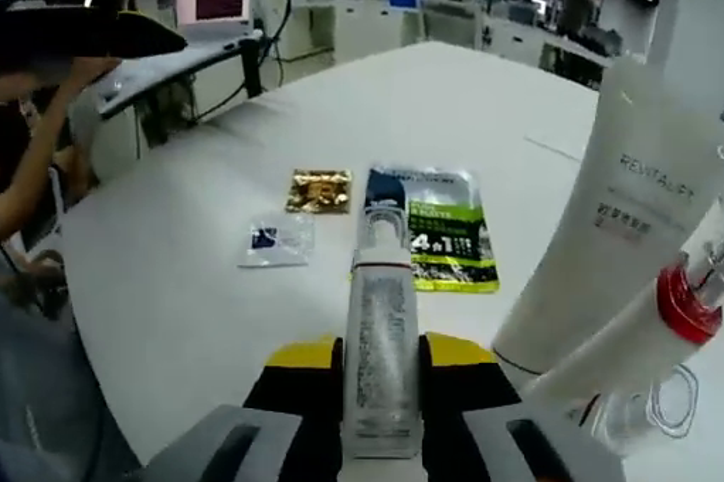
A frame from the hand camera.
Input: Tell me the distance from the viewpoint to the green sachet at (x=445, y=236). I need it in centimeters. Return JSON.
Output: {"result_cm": 26}
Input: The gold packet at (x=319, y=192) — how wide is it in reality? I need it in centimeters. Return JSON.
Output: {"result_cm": 6}
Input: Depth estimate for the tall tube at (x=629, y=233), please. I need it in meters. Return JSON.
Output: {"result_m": 0.08}
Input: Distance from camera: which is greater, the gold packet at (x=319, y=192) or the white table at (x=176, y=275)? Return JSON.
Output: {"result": "gold packet"}
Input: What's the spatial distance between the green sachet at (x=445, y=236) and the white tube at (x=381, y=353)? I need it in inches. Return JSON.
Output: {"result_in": 7}
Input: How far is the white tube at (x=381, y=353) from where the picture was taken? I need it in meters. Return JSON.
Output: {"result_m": 0.10}
